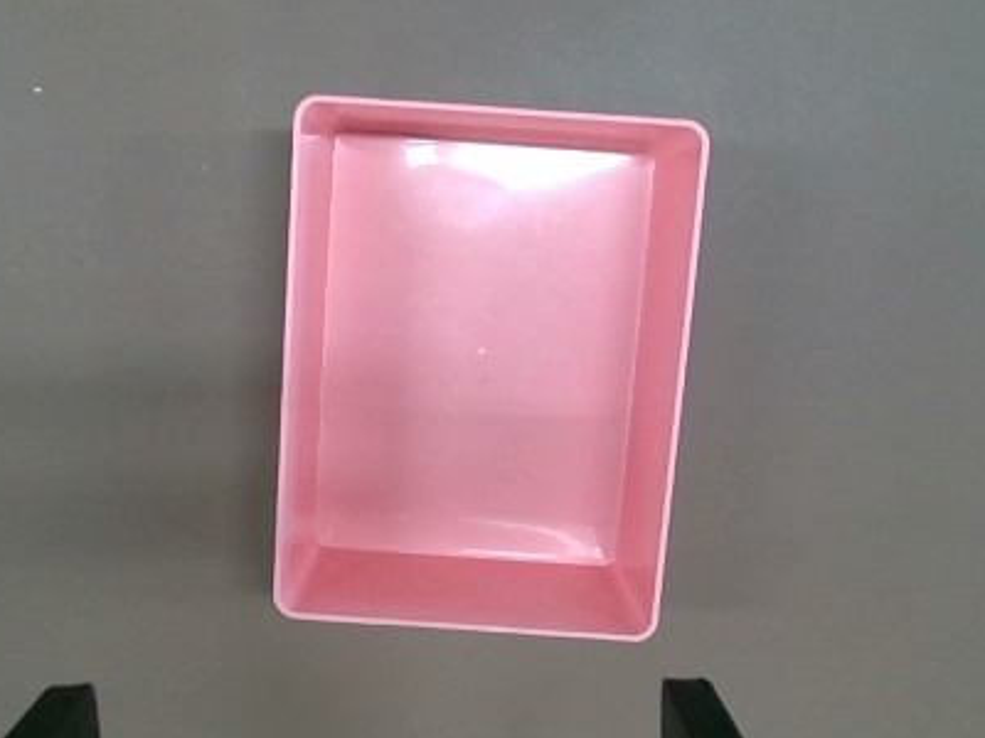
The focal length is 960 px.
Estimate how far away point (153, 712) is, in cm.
72.4
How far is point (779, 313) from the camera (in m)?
0.661
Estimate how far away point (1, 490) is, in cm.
69.8
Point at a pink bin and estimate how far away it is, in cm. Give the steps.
Pixel: (491, 291)
Endpoints: (467, 627), (502, 109)
Span in the image = √((502 − 467)² + (627 − 109)²) = 519 px
Physical span ≈ 32.7 cm
Distance from the camera = focal length × physical span / span in the image = 960 × 32.7 / 519 = 60.5 cm
